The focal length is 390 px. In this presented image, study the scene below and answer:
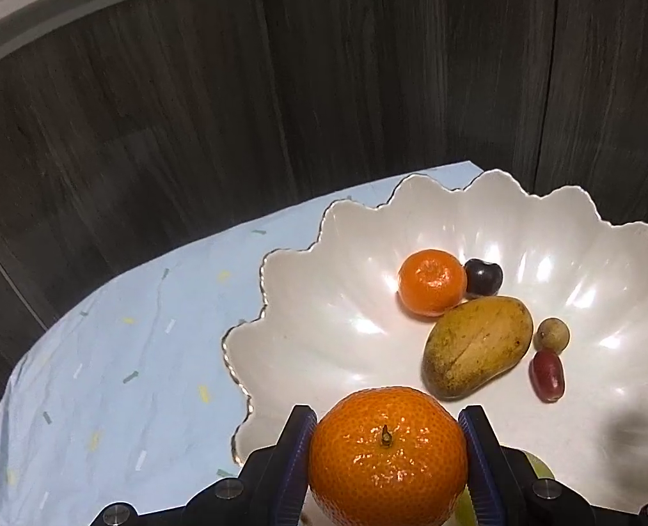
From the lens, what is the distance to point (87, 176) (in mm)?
371

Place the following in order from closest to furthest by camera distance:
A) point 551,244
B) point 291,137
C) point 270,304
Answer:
point 270,304 → point 551,244 → point 291,137

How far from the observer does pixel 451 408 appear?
203 mm

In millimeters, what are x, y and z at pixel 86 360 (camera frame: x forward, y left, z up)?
(286, 207, -74)

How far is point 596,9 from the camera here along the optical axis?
0.244 metres

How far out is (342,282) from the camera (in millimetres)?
260

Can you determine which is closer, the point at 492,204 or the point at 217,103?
the point at 492,204

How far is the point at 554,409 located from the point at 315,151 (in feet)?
1.647

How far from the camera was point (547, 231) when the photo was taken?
0.254 metres

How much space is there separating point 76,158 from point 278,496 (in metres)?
0.418

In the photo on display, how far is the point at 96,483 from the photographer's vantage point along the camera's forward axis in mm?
201

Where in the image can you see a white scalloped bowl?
[296,328]

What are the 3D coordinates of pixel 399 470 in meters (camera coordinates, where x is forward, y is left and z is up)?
(0.082, -0.017, -0.049)

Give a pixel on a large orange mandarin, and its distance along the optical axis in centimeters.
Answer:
[389,472], 8.2 centimeters

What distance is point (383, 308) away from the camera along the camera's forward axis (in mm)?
263

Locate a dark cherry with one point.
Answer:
(483,275)

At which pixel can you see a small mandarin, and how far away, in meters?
(432, 282), 0.237 meters

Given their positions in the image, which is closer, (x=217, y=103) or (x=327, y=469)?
(x=327, y=469)

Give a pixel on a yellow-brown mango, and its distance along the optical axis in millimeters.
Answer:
[478, 346], 196 millimeters

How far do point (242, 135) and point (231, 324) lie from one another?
1.124ft

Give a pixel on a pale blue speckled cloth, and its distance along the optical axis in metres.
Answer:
(123,367), 0.275 metres

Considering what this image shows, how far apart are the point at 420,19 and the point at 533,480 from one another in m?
0.441

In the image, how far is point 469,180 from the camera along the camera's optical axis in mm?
374
